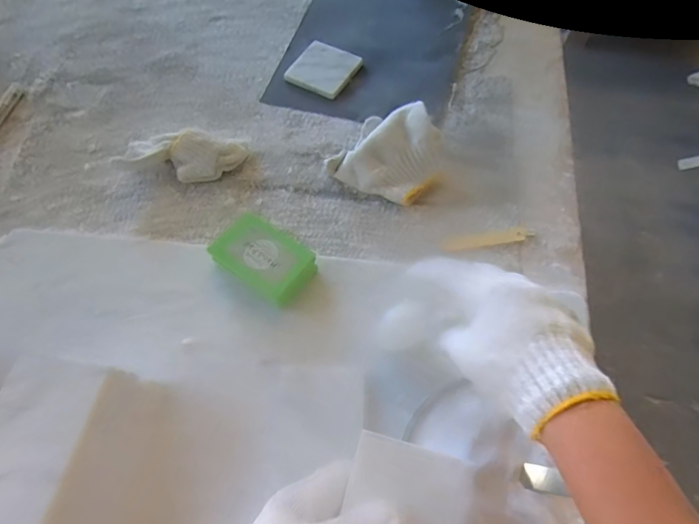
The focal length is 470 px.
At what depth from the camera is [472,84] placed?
59.8 centimetres

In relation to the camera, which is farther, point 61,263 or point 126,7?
point 126,7

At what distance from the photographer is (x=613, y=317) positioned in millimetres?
1519

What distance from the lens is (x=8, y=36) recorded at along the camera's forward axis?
67.6cm

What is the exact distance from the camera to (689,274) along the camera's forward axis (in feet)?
4.383

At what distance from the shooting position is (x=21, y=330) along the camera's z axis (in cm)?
45.4

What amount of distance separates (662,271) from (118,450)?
1.527 m

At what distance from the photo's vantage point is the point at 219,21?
2.203 ft

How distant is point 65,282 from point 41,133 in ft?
0.756

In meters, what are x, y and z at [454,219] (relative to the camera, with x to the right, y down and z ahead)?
(0.114, -0.046, 0.505)

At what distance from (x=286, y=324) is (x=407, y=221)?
0.173 m

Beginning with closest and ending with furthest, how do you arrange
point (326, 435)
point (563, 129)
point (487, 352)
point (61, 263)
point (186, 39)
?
1. point (487, 352)
2. point (326, 435)
3. point (61, 263)
4. point (563, 129)
5. point (186, 39)

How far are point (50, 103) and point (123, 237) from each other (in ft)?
0.830

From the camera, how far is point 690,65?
144.4 cm

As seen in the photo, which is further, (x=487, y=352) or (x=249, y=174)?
(x=249, y=174)

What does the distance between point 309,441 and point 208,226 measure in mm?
261

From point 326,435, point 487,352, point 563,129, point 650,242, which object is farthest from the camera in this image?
point 650,242

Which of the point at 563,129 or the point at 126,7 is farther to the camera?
the point at 126,7

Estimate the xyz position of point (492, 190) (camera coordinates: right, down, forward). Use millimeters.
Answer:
(159, -79, 517)

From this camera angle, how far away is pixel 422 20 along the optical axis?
2.112 ft

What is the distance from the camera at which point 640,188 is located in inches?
56.25

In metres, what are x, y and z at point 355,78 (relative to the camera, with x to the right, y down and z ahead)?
(0.008, -0.240, 0.607)

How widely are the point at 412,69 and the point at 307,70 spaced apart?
13.7 cm
